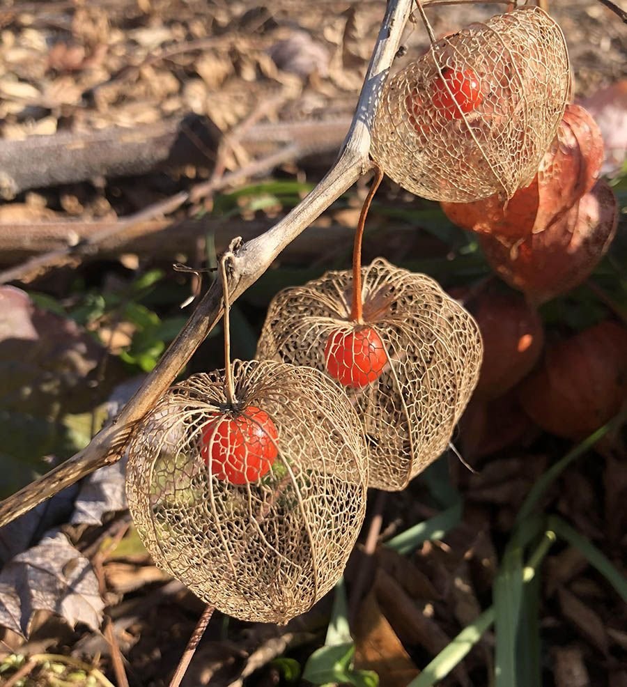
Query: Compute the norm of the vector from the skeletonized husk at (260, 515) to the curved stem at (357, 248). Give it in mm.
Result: About 54 millimetres.
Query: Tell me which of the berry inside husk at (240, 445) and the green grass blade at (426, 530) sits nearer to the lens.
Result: The berry inside husk, it seems.
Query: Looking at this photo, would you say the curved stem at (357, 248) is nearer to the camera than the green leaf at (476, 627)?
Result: Yes.
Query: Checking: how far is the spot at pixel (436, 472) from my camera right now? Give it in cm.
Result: Around 30.5 centimetres.
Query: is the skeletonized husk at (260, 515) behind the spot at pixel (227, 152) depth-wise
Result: No.
